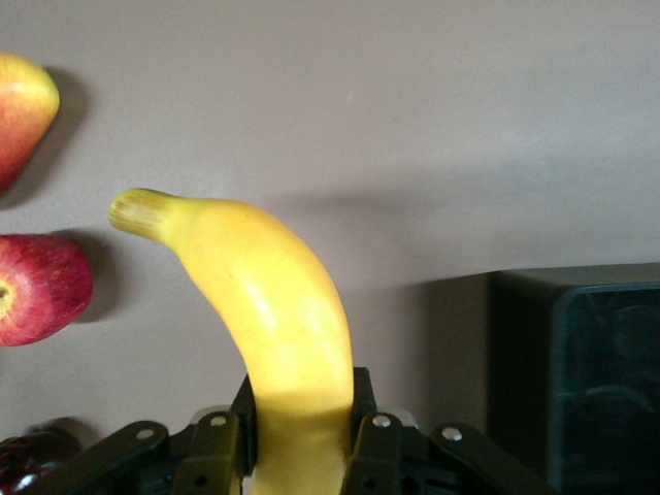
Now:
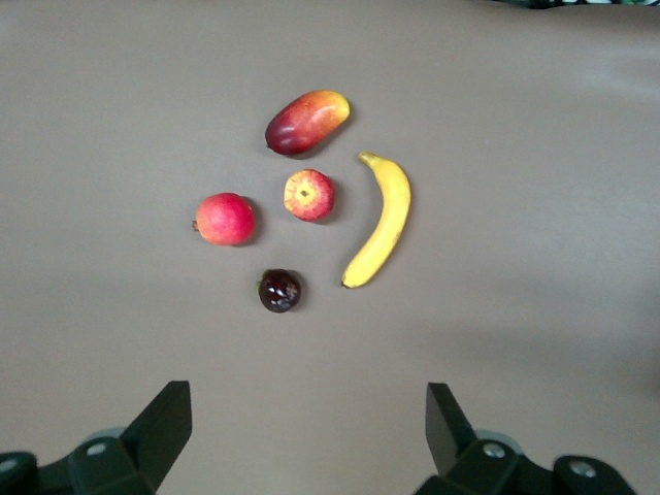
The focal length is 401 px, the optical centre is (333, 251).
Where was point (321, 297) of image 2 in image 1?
hidden
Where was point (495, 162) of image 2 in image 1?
[373, 132]
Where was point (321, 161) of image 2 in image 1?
[48, 205]
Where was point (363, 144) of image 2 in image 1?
[120, 154]
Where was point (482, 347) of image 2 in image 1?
hidden
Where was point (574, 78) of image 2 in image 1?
out of view
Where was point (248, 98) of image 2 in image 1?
out of view
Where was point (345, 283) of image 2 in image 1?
hidden
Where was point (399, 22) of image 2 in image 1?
out of view
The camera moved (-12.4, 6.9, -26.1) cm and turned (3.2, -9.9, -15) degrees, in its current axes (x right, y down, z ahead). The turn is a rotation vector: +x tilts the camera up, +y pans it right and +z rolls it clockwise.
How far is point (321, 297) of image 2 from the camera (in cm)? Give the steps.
Match in image 1: hidden, so can't triangulate
Depth ≈ 59.1 cm
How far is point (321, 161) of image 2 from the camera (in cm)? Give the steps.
Match in image 1: (48, 205)
Lens distortion: small
Corrected for the turn = (48, 205) rotated by (-3.2, 9.9, 15) degrees = (159, 174)
Disparity in x = 159 − 321 = -162 px
Pixels from centre = 159 − 333 = -174 px
Depth = (focal length × move right − pixels from centre × move ahead) / disparity = (401 × (-12.4) − (-174) × (-26.1)) / (-162) = (-4972.4 − 4541.4) / (-162) = -9513.8 / (-162) = 58.7 cm
